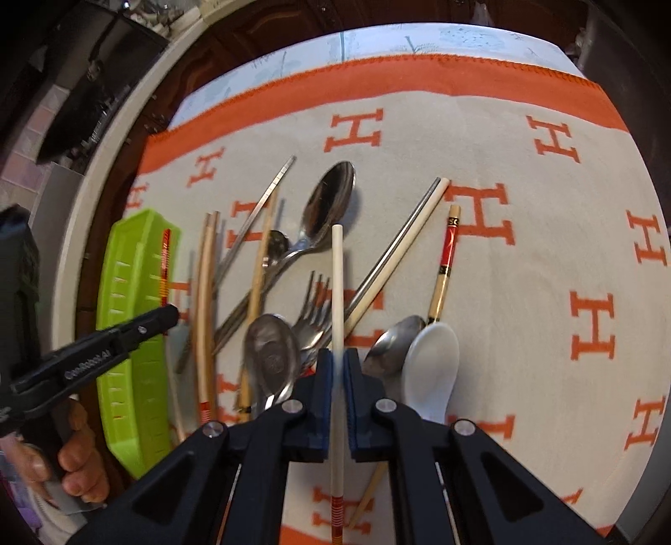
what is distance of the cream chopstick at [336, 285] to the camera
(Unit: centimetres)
13.6 centimetres
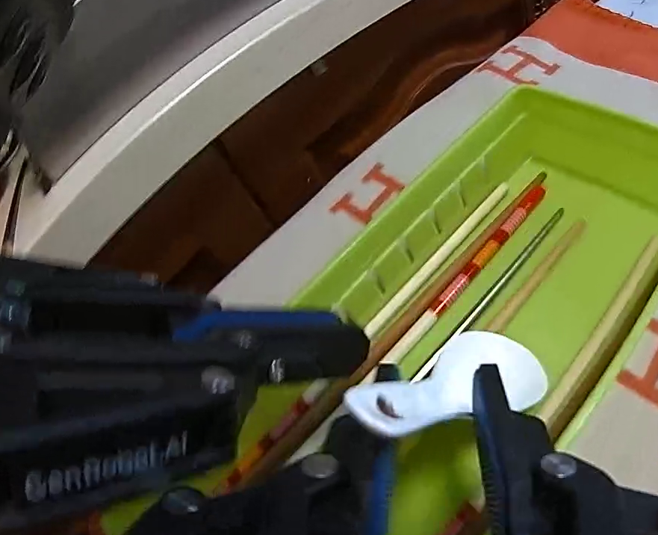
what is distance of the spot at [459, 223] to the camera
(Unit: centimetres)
22.5 centimetres
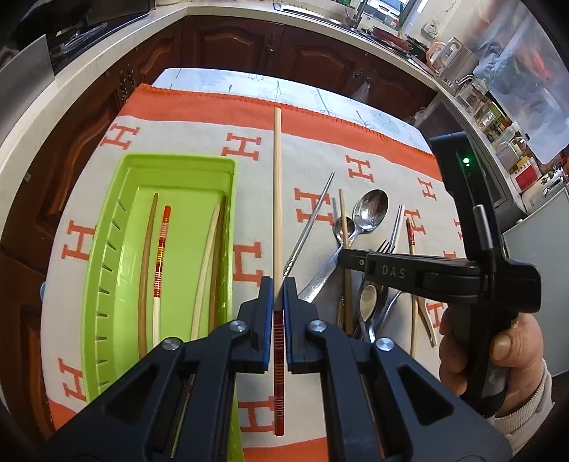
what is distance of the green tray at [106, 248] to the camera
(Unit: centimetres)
14.4 centimetres
